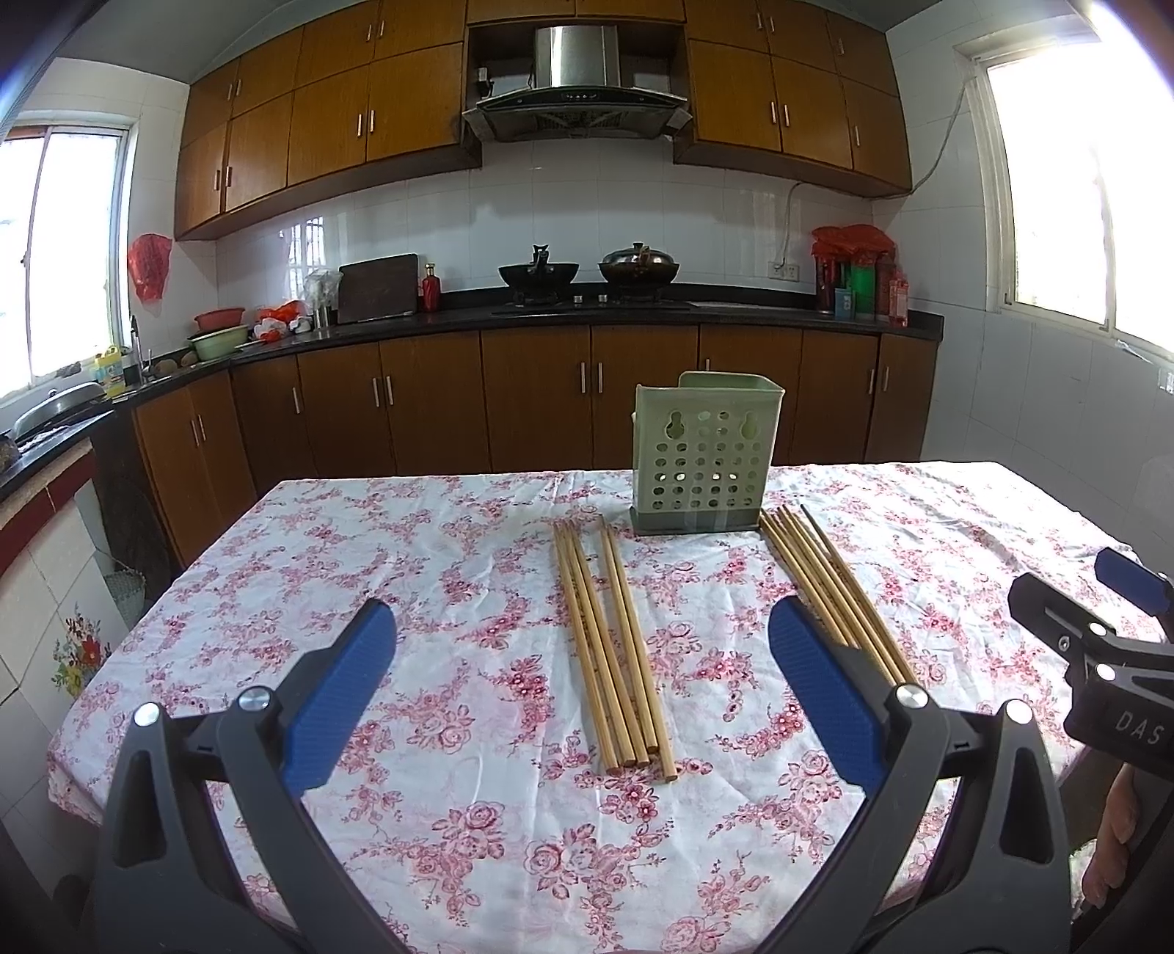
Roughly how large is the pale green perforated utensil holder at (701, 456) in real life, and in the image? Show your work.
Physical span ≈ 15.2 cm
Edge pixels: (703, 533), (709, 373)
Span in pixels = sqrt((709 - 703)^2 + (533 - 373)^2) = 160 px
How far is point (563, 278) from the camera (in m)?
1.57
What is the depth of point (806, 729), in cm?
20.8
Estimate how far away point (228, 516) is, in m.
1.42
